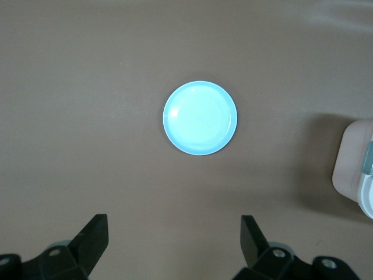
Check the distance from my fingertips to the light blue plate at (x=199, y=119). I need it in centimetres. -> 43.4 centimetres.
